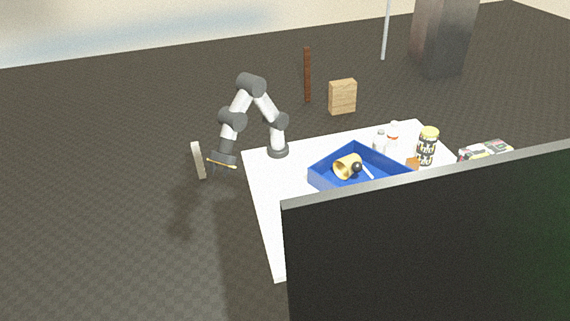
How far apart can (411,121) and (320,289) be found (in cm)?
123.3

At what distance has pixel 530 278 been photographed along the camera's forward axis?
79.7 cm

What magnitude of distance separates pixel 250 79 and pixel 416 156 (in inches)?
27.33

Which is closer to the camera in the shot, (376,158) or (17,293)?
(376,158)

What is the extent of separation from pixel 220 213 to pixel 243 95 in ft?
4.658

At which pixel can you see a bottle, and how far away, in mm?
(392,136), 1445 mm

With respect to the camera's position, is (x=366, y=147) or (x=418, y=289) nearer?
(x=418, y=289)

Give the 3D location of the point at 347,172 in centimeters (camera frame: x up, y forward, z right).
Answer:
(-4.7, 138.2, 23.7)

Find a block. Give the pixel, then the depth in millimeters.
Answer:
(413, 163), 1361 millimeters

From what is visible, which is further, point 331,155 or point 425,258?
point 331,155

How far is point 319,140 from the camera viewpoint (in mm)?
1582

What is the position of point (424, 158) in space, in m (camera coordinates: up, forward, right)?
(0.006, 1.372, 0.526)

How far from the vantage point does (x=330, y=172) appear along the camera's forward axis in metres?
1.403

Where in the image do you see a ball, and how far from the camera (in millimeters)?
(356, 167), 1290 millimeters

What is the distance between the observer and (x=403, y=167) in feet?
4.268

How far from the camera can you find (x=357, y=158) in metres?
1.353

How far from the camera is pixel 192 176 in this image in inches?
110.83

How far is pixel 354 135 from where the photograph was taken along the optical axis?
1.595 metres

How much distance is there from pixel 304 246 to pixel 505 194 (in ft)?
1.114

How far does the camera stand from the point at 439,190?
54.0cm
